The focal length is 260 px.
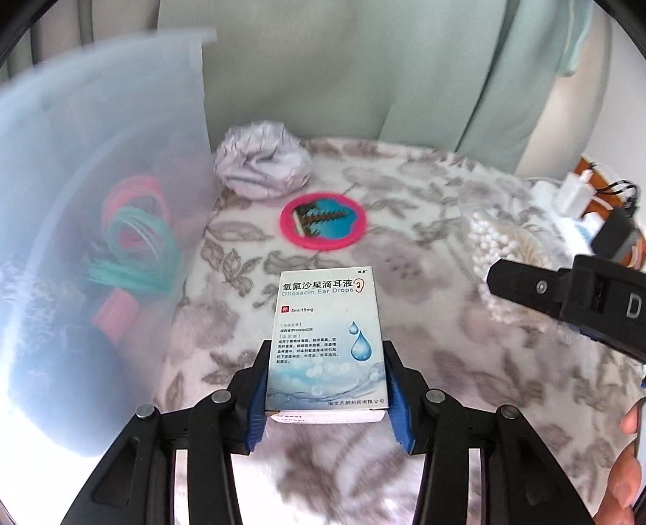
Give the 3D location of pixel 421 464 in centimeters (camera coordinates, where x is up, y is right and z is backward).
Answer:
(-10.7, 5.3, -10.0)

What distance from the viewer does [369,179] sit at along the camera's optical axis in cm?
26.8

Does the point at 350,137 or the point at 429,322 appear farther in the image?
the point at 350,137

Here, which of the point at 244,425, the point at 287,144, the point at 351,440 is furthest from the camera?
the point at 287,144

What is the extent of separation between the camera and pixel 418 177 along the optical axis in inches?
10.96

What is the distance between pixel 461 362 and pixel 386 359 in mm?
81

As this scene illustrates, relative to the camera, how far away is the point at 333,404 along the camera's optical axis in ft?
0.27

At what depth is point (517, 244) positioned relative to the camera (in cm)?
13.9

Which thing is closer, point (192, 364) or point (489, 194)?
point (192, 364)

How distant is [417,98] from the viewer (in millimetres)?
243

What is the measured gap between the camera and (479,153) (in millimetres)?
300

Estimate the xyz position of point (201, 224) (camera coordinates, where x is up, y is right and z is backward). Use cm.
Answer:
(3.5, -10.5, -20.7)

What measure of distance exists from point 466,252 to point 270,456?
211mm

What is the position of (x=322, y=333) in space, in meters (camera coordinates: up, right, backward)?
(-0.028, 0.000, -0.102)

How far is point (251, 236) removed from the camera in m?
0.21

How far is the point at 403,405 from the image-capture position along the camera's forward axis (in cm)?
7.1

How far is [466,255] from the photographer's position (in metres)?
0.20

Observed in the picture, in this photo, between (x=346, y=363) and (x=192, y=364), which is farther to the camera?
(x=192, y=364)

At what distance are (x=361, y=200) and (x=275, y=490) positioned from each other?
0.785 feet

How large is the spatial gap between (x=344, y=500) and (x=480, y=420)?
3.41 inches

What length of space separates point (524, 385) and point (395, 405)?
0.414 ft

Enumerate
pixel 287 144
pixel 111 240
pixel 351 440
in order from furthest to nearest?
pixel 287 144 → pixel 351 440 → pixel 111 240

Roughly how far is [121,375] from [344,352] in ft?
0.38
